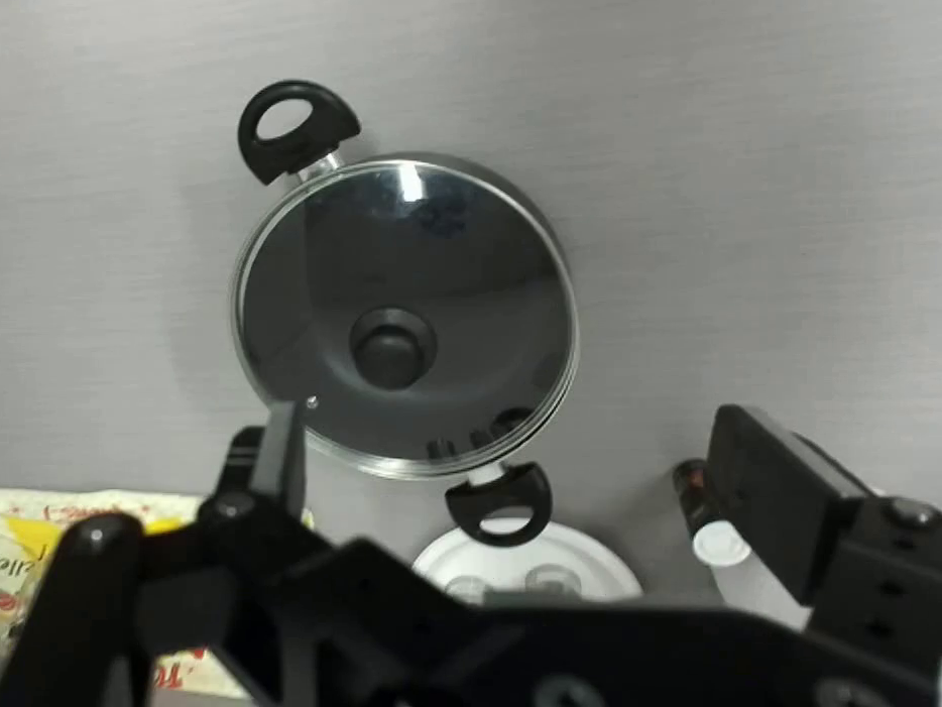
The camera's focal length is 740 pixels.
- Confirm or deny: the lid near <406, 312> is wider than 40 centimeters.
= No.
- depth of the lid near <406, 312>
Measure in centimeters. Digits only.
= 49.6
